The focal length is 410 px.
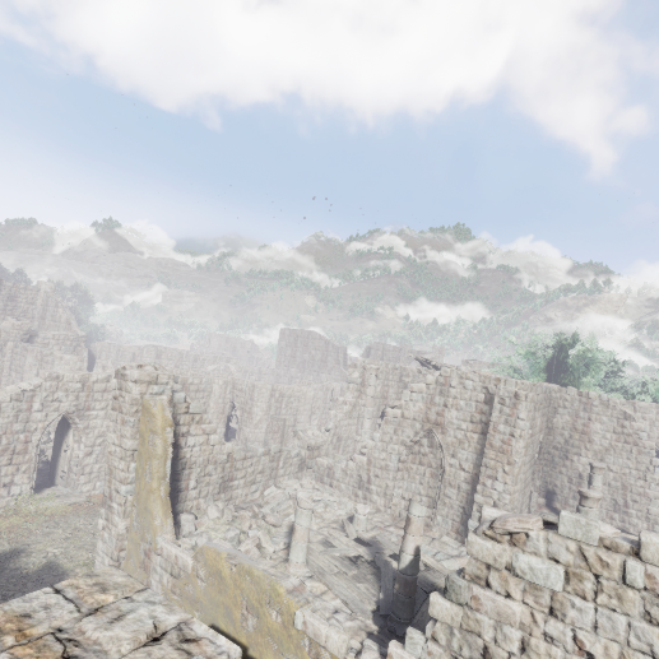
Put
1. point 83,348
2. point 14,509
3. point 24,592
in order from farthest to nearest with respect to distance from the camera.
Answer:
point 83,348
point 14,509
point 24,592

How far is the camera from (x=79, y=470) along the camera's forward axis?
2068cm

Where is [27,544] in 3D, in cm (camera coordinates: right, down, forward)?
(-1156, 835, 1552)

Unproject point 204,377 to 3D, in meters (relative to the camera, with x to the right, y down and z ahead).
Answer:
(-8.06, 3.31, 26.56)

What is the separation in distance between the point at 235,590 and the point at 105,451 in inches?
600

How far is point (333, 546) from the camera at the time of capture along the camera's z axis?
1422 centimetres

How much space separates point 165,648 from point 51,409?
845 inches

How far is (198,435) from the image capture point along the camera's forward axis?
50.4ft

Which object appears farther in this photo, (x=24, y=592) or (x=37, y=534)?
(x=37, y=534)

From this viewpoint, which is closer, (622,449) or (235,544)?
(235,544)

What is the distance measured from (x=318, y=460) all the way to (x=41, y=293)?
3954 cm

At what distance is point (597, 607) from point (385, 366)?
21.2 m

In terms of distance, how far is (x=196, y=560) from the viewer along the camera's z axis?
35.6 feet

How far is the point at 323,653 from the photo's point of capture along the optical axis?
26.8 ft

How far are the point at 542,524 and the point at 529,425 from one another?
10335mm

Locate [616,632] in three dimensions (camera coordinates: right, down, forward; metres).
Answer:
(4.16, 4.42, 5.53)

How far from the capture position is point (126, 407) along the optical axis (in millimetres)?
13271

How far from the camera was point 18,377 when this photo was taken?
3335cm

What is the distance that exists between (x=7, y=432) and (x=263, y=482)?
11.5m

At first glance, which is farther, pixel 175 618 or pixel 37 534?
pixel 37 534

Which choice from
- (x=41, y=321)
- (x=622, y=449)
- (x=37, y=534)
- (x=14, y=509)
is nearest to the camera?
(x=37, y=534)

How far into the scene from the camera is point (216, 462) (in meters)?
16.1

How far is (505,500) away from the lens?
14994 mm
